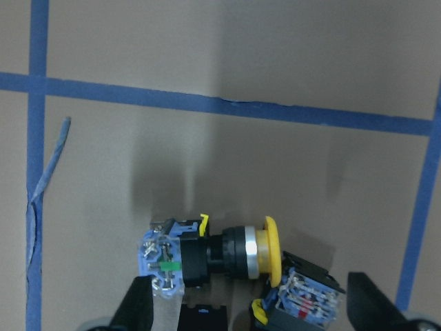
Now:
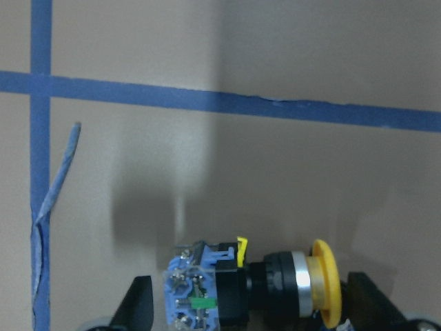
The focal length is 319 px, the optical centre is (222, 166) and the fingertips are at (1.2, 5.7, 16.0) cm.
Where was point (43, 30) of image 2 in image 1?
[40, 39]
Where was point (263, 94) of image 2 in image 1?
[223, 96]
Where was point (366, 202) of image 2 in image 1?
[308, 186]
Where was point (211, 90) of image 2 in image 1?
[181, 92]
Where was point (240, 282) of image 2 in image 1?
[200, 249]
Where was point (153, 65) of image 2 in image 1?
[133, 69]
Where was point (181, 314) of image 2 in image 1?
[152, 276]
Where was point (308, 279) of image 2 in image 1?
[255, 247]
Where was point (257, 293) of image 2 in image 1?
[214, 259]
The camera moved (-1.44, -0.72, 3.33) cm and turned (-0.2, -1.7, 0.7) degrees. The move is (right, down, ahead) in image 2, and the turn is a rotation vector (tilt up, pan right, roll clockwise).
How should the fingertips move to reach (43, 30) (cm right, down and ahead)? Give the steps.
In image 1: (40, 39)
Lens distortion: small
With the camera's turn undone = (40, 39) rotated by (0.2, 1.7, -0.7) degrees = (51, 42)
Shift in y = 42 - 30 = 12 px
Pixels from centre = 42 - 166 = -124 px
Depth = (focal length × move down - pixels from centre × move ahead) / shift = (319 × (-0.72) - (-124) × 3.33) / 12 = (-229.68 - (-412.92)) / 12 = 183.24 / 12 = 15.3 cm
Right of the camera = (x - centre x) × depth / focal length = (43 - 222) × 15.3 / 319 = -8.6 cm
Down from the camera = (y - centre y) × depth / focal length = (30 - 166) × 15.3 / 319 = -6.5 cm
Offset = (right, down, depth) - fingertips = (-8.6, -6.5, 15.3) - (1.2, 5.7, 16.0) = (-9.8, -12.2, -0.7) cm
Between the fingers? no
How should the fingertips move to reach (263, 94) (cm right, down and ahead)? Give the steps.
In image 1: (223, 96)
Lens distortion: small
With the camera's turn undone = (223, 96) rotated by (0.2, 1.7, -0.7) degrees = (232, 95)
Shift in x = 232 - 263 = -31 px
Pixels from centre = 232 - 222 = 10 px
Depth = (focal length × move right - pixels from centre × move ahead) / shift = (319 × (-1.44) - 10 × 3.33) / (-31) = (-459.36 - 33.3) / (-31) = -492.66 / (-31) = 15.9 cm
Right of the camera = (x - centre x) × depth / focal length = (263 - 222) × 15.9 / 319 = 2.0 cm
Down from the camera = (y - centre y) × depth / focal length = (94 - 166) × 15.9 / 319 = -3.6 cm
Offset = (right, down, depth) - fingertips = (2.0, -3.6, 15.9) - (1.2, 5.7, 16.0) = (0.8, -9.3, -0.1) cm
Between the fingers? no
